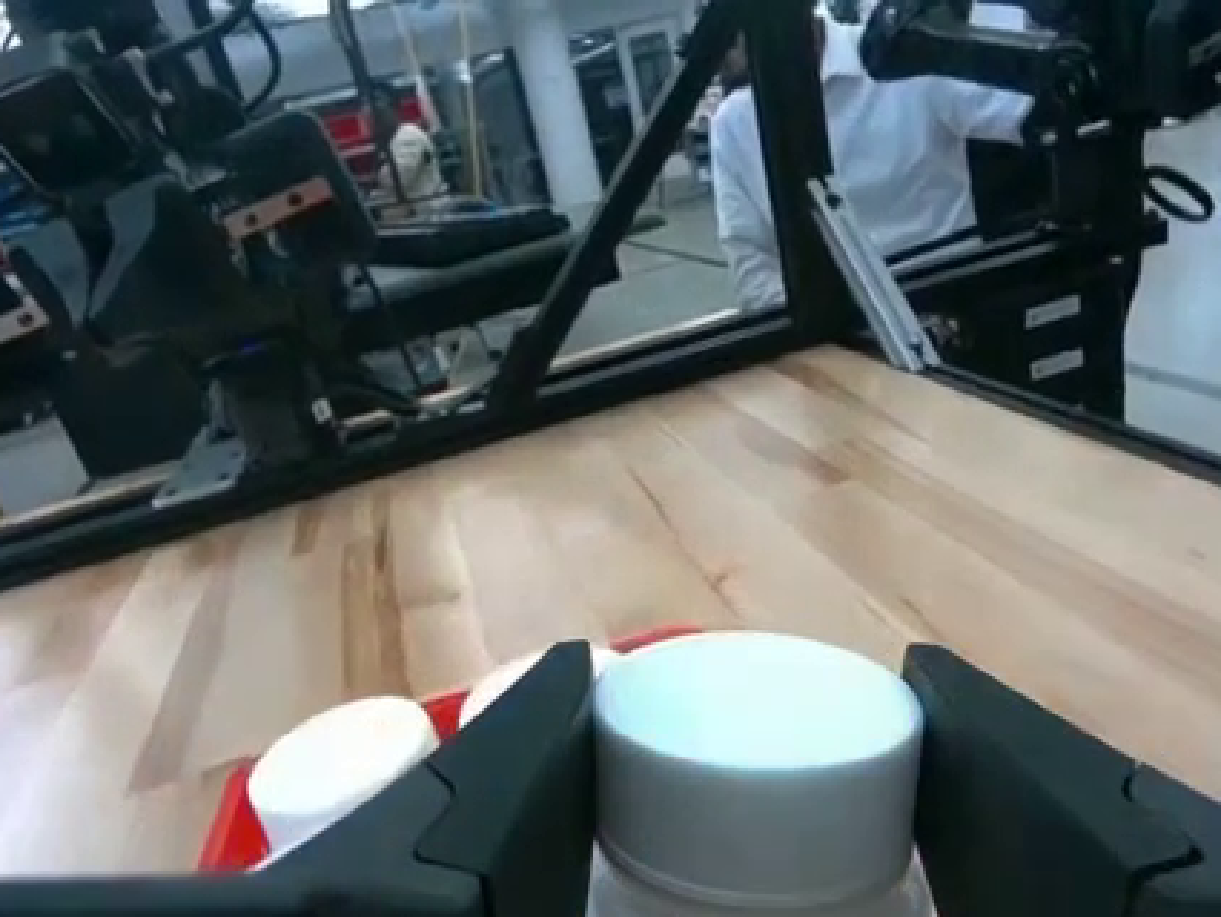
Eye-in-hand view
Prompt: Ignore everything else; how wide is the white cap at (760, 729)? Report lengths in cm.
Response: 3.0

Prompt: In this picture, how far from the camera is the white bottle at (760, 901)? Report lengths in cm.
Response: 8.4

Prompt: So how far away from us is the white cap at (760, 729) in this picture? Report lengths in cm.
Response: 8.9

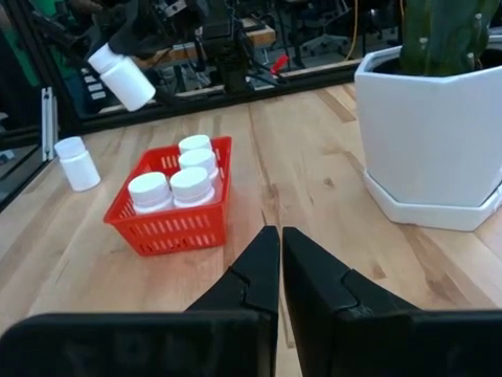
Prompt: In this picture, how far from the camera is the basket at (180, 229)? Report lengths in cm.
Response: 31.5

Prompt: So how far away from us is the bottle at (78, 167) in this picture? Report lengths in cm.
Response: 47.9

